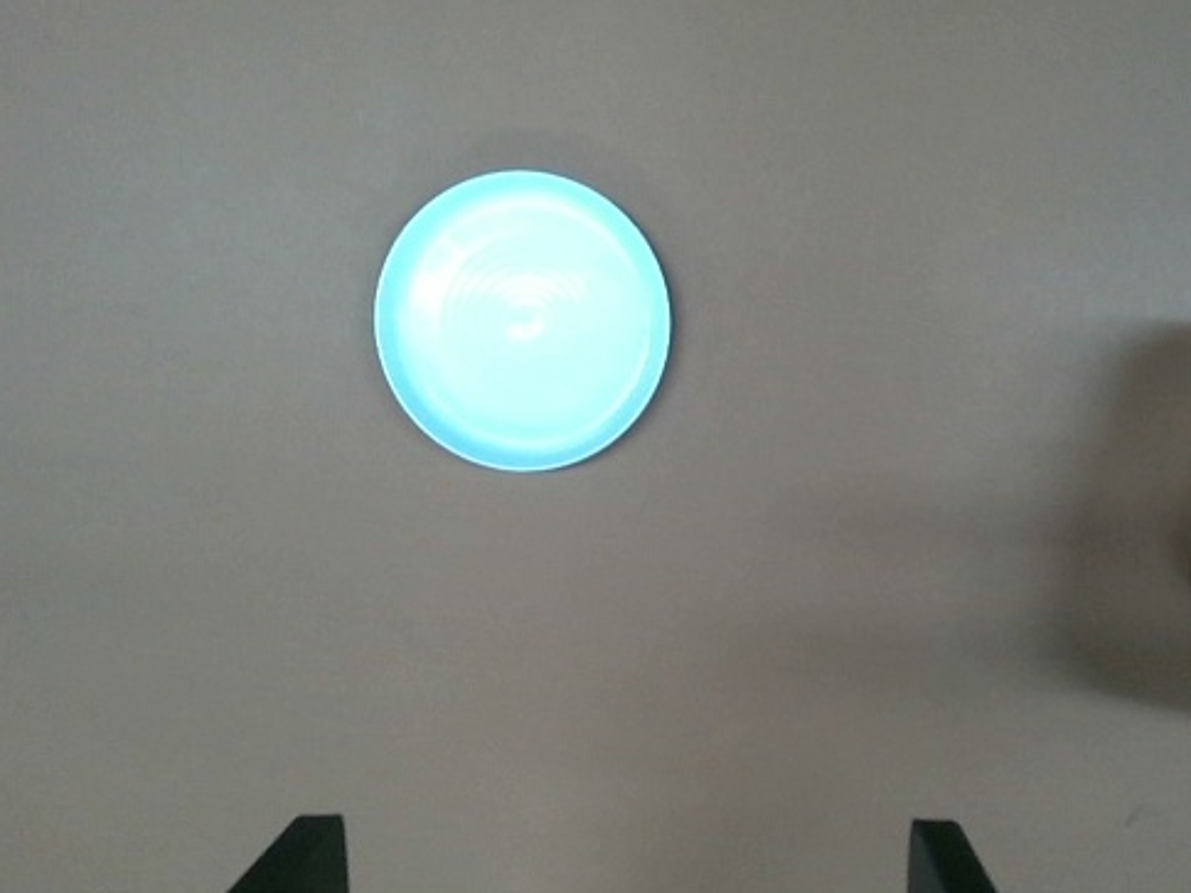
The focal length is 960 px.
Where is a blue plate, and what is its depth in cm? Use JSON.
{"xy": [522, 323], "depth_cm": 60.5}
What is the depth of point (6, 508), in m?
0.63
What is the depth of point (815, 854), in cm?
66.6
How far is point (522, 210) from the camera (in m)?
0.59
